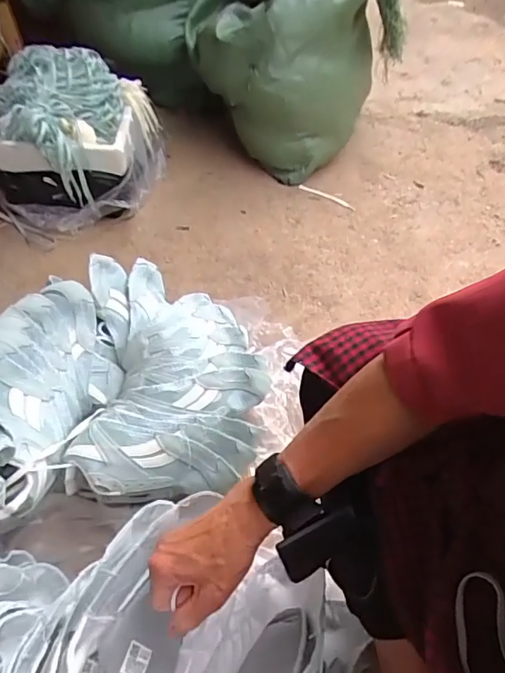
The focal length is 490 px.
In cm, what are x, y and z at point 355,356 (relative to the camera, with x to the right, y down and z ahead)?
(9.3, 1.8, 43.4)

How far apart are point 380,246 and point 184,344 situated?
60.4cm

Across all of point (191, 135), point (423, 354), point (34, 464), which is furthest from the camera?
point (191, 135)

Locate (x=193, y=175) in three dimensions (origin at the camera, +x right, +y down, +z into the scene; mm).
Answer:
(-141, -399, 1233)

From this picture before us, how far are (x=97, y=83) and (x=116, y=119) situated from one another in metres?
0.098

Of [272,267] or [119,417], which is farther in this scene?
[272,267]

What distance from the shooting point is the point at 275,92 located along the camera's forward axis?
3.712 feet

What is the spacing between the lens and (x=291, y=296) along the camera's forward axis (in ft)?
3.274

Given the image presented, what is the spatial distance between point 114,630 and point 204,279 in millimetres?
674

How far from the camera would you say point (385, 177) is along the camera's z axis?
1.299 meters

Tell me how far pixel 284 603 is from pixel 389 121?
1.505m

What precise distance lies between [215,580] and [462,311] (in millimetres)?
285

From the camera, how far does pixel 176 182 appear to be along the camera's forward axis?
47.70 inches

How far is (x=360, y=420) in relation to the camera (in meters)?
0.374

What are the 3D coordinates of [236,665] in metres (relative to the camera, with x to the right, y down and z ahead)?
(-0.014, 0.326, 0.493)

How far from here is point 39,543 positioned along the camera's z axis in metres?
0.642

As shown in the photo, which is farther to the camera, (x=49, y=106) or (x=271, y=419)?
(x=49, y=106)

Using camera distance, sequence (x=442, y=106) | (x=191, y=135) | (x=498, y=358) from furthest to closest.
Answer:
(x=442, y=106) → (x=191, y=135) → (x=498, y=358)

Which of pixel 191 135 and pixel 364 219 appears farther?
pixel 191 135

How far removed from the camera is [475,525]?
347 millimetres

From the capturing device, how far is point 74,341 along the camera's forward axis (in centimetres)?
70.6

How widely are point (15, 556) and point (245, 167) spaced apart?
102.3cm

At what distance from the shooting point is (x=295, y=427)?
0.780m
